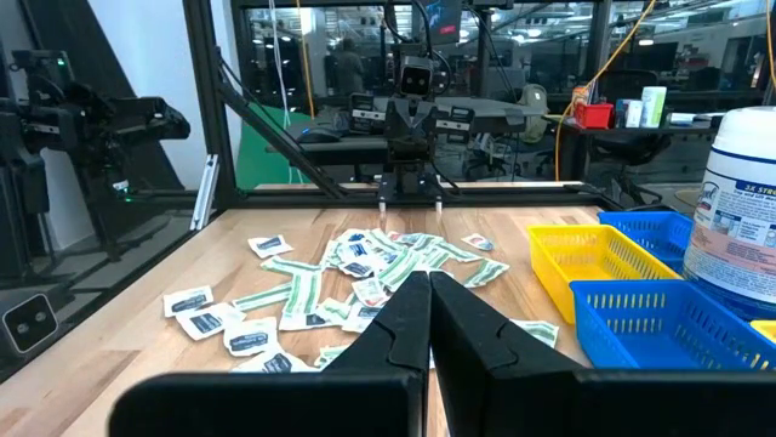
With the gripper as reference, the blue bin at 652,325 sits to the right.
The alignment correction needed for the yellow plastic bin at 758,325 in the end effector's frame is 272 mm right and 130 mm down.
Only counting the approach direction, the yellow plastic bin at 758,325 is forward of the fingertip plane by 160 mm.
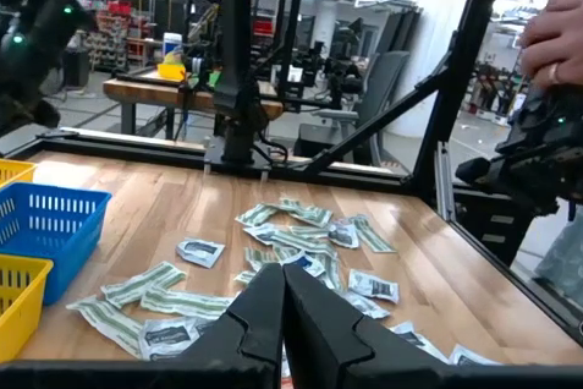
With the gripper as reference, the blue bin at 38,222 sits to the left.
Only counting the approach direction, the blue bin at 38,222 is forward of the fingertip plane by 329 mm.
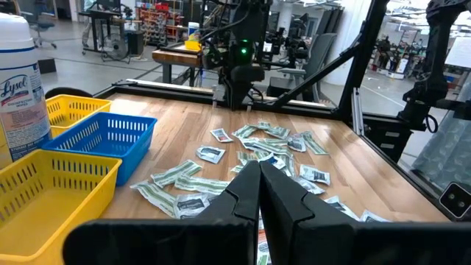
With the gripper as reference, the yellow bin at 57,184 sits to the left.
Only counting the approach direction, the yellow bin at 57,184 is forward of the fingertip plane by 181 mm.
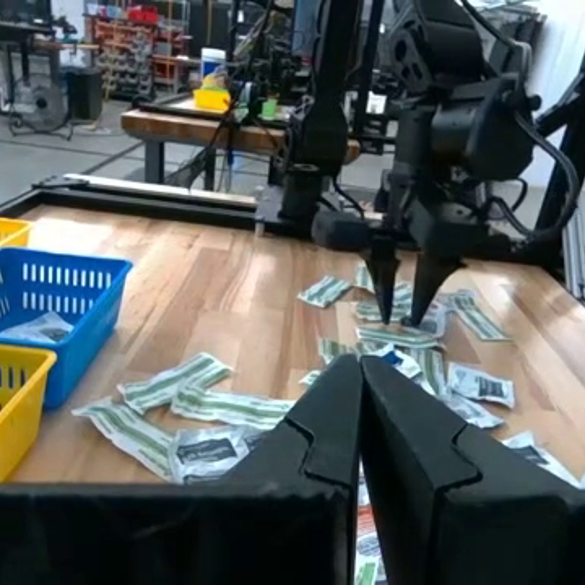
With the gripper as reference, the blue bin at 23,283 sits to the left.
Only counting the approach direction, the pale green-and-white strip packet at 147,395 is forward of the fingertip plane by 234 mm.
